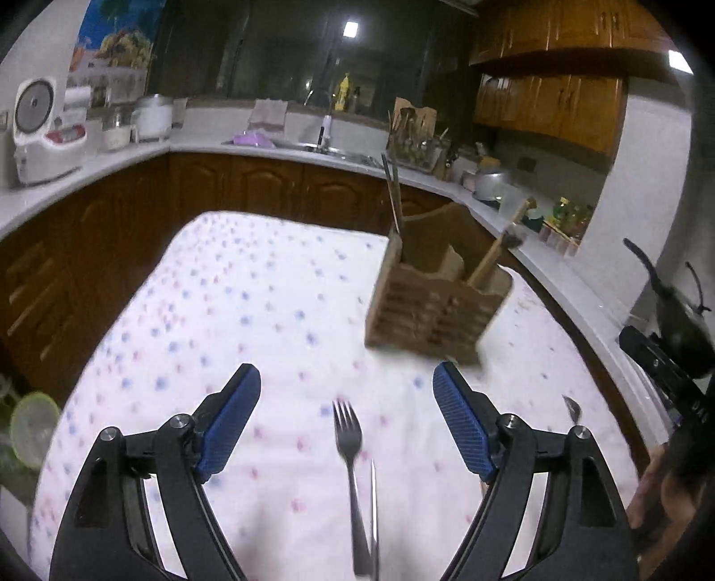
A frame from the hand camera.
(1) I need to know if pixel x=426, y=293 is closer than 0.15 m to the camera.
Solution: No.
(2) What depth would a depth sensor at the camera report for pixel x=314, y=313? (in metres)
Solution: 0.361 m.
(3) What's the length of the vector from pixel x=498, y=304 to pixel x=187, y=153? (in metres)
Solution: 1.392 m.
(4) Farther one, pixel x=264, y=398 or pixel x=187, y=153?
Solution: Pixel x=187, y=153.
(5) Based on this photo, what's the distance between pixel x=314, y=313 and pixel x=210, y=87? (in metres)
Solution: 2.030 m.
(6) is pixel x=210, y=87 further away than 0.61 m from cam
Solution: Yes.
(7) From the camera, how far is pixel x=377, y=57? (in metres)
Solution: 1.350 m.
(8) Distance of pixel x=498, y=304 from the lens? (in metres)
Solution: 0.287 m.
